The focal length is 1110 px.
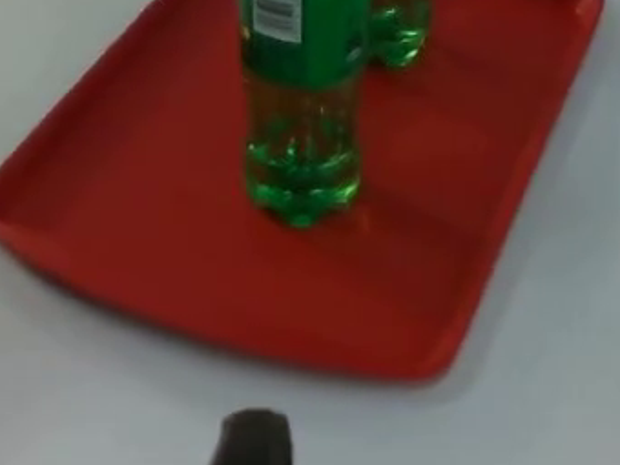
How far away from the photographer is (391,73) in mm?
659

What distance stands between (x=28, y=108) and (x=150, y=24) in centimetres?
9.6

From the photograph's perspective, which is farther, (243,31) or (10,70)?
(10,70)

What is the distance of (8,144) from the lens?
60.8cm

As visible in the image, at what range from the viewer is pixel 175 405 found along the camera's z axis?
49.0cm

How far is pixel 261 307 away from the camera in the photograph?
0.529 metres

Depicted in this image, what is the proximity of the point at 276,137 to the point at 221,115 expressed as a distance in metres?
0.098

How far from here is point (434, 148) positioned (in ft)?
2.006

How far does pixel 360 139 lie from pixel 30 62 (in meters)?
0.209

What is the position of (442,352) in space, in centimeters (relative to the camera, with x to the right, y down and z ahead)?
(5.8, 5.3, 50.1)

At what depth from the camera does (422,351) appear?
1.680 feet

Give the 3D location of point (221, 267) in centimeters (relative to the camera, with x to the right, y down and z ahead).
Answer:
(-4.4, 1.7, 54.7)

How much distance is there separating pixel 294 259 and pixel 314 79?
3.84 inches

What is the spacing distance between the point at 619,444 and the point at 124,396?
0.696 ft

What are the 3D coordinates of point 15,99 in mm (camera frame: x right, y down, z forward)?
(-171, -77, 636)

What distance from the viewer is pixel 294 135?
1.750ft

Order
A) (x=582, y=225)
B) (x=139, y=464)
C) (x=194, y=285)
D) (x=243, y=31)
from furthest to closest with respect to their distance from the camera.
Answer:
1. (x=582, y=225)
2. (x=194, y=285)
3. (x=243, y=31)
4. (x=139, y=464)

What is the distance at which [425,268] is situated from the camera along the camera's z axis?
54.9 centimetres

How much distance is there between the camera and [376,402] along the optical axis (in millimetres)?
494

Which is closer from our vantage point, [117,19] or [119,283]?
[119,283]

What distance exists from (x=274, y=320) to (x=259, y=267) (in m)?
0.035

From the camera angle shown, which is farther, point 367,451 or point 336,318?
point 336,318

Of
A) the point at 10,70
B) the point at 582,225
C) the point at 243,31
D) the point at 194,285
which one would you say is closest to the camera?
the point at 243,31
